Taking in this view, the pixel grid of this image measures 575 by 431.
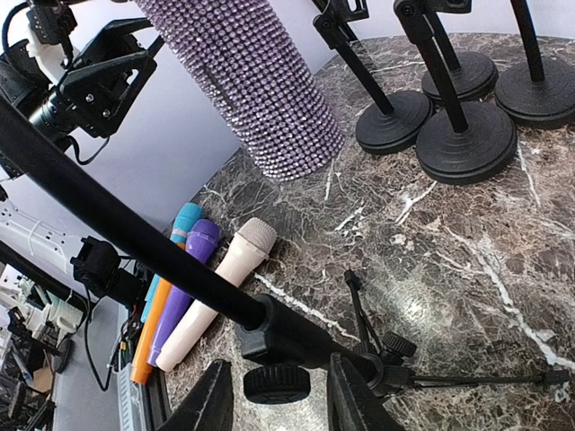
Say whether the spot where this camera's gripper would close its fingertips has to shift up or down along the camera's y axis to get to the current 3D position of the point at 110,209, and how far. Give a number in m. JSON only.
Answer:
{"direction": "up", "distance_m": 0.054}

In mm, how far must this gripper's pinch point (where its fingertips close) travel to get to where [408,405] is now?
145

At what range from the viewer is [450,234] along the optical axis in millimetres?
234

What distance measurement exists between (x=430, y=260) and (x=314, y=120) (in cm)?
18.7

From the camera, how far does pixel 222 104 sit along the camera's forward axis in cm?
10.0

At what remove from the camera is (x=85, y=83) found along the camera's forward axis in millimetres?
191

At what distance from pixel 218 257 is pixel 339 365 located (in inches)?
15.14

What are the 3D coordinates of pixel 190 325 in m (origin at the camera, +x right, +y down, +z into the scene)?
(-0.108, 0.132, 0.347)

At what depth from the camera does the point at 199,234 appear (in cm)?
44.5

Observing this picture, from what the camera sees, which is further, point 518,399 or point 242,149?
point 242,149

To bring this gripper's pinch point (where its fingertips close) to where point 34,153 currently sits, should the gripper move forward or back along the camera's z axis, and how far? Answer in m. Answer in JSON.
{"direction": "back", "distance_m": 0.041}

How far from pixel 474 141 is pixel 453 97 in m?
0.047

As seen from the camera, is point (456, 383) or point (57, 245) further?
point (57, 245)

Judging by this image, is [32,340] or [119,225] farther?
[32,340]

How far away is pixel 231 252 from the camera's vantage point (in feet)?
1.182

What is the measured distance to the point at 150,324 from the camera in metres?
0.404

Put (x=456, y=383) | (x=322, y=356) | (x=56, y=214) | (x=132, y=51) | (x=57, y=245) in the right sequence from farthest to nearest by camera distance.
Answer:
(x=56, y=214)
(x=57, y=245)
(x=132, y=51)
(x=456, y=383)
(x=322, y=356)

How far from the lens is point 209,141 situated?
27.46 inches

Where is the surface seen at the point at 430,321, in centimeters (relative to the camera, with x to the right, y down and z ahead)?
(11.4, 7.9, 20.4)

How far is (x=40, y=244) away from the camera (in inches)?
16.61

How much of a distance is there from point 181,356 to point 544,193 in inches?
16.70

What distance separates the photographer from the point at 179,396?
0.320 metres

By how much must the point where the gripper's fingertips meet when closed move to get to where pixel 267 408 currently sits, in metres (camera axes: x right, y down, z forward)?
(-0.011, 0.122, 0.149)

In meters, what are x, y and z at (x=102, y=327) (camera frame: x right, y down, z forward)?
(-0.409, 0.257, 0.603)

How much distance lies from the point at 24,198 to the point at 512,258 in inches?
34.39

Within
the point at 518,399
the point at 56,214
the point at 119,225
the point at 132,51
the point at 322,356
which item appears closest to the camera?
the point at 119,225

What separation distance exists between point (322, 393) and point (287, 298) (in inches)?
4.48
